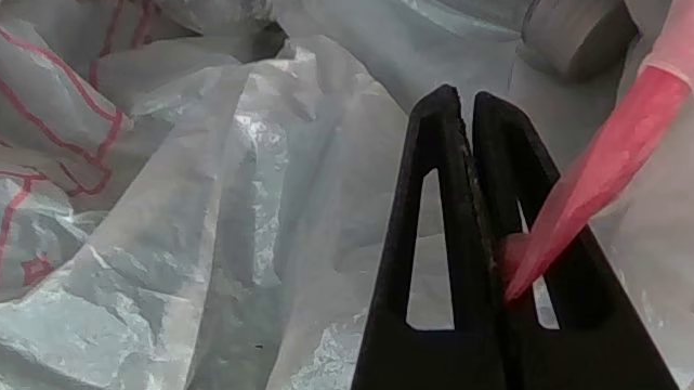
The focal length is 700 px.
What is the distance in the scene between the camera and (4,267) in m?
0.193

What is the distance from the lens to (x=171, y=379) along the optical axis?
0.196 m

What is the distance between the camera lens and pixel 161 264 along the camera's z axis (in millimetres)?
197

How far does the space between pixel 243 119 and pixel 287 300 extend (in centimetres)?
5.4

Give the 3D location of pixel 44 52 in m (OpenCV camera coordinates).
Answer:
(-0.088, -0.042, 0.210)

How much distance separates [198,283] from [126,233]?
0.024m

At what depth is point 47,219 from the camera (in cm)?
19.6

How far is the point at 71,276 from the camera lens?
191mm

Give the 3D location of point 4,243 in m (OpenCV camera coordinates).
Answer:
(-0.089, 0.012, 0.193)

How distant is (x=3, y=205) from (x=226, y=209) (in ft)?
0.187

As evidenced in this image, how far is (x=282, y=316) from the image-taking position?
201mm

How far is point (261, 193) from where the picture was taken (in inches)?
8.10

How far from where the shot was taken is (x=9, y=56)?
0.206 m

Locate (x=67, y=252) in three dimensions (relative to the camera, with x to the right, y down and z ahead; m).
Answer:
(-0.075, 0.015, 0.198)

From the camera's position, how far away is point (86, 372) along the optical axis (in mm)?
196

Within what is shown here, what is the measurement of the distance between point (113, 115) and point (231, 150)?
42mm

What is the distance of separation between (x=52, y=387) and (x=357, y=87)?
117mm
